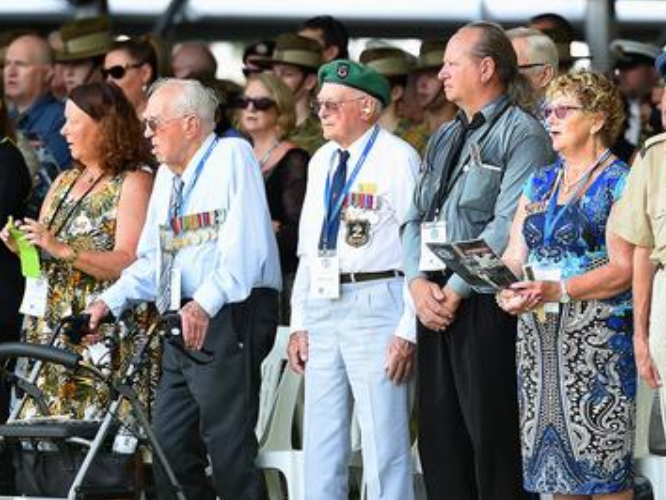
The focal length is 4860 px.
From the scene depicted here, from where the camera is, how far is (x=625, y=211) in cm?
1518

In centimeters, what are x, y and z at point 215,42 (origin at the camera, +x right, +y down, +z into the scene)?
(-102, -180, 4207)

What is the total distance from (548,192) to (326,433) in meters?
1.57

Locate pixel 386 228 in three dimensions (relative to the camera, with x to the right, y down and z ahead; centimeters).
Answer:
(18, -7, 1666)

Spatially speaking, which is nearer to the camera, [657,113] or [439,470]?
[439,470]

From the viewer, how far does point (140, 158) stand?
18.3m

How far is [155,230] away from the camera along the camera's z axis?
17495mm

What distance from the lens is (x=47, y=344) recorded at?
16.8m

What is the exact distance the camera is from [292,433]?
18978 mm

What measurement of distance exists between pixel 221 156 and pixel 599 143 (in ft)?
6.52

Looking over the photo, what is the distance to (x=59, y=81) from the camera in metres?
22.6

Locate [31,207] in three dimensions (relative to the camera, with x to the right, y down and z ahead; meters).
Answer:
(-1.21, -0.17, 19.52)

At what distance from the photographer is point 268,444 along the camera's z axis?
18.2 meters

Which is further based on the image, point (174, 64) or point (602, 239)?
point (174, 64)

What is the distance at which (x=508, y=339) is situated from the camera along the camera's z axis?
52.7 ft

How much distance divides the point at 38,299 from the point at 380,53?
14.8 ft

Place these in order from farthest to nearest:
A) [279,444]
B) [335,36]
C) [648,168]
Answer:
[335,36] → [279,444] → [648,168]

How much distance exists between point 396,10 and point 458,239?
2707 centimetres

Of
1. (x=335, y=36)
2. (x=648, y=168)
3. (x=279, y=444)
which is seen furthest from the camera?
(x=335, y=36)

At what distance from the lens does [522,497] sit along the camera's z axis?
52.7 ft

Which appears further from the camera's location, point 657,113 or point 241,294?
point 657,113

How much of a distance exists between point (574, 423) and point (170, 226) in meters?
2.45

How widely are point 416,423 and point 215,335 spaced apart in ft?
3.36
